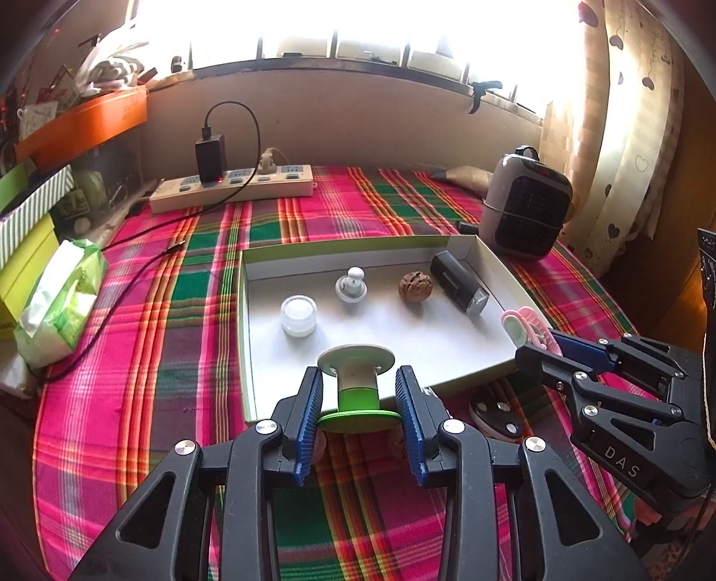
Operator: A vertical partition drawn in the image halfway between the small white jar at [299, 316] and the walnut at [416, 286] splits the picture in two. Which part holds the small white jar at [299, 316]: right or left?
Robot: left
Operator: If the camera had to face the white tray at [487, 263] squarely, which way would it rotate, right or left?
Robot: right
